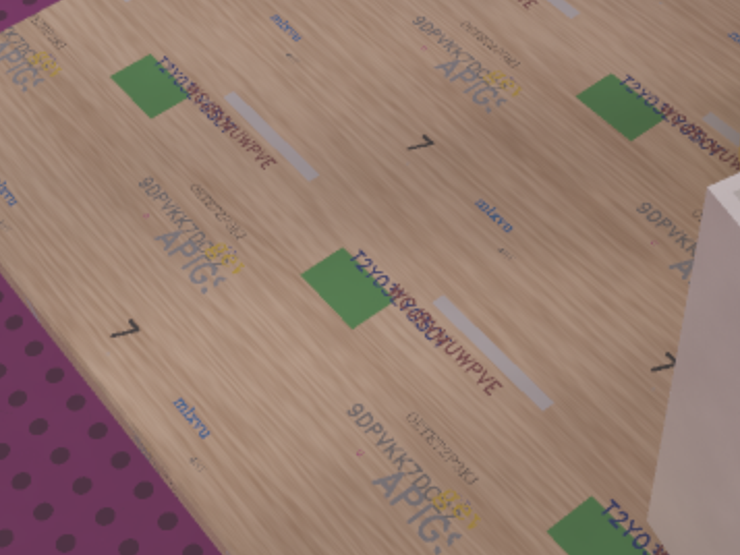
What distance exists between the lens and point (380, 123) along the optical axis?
0.722m

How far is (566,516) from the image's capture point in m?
0.574

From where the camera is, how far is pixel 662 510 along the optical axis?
54.5cm

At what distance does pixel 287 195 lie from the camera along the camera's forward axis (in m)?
0.697

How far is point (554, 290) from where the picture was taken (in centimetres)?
64.6

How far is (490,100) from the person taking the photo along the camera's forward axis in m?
0.725

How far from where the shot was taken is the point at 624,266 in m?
0.652
